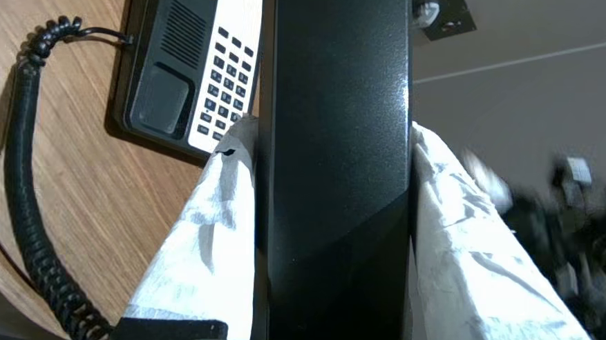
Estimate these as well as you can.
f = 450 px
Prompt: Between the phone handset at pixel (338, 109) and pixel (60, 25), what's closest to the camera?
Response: The phone handset at pixel (338, 109)

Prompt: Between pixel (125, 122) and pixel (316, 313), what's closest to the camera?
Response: Pixel (316, 313)

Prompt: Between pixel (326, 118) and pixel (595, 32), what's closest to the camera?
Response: Pixel (326, 118)

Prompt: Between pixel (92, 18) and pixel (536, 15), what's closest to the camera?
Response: Pixel (92, 18)

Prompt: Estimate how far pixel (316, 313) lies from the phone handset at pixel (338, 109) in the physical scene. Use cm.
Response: 5 centimeters

